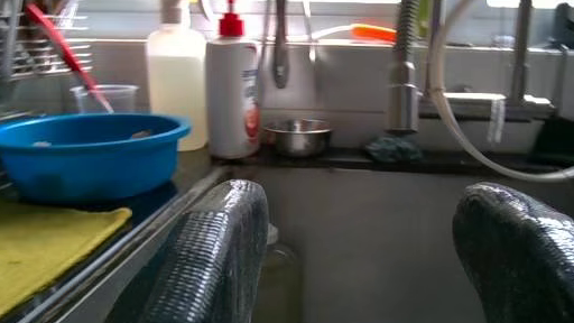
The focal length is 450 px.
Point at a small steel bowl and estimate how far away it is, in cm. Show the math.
Pixel: (293, 137)
Opposite edges: (269, 137), (330, 137)
Span in pixels = 330 − 269 = 61 px
Real span ≈ 7.4 cm
Distance = focal length × real span / span in pixels = 450 × 7.4 / 61 = 54.6 cm
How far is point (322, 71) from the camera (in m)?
0.566
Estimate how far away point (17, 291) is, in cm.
24.2
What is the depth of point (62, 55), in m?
0.479
